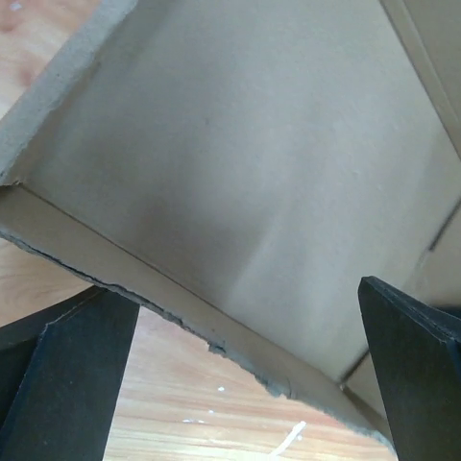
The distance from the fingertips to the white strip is 6 inches.
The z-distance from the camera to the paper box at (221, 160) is 7 inches.
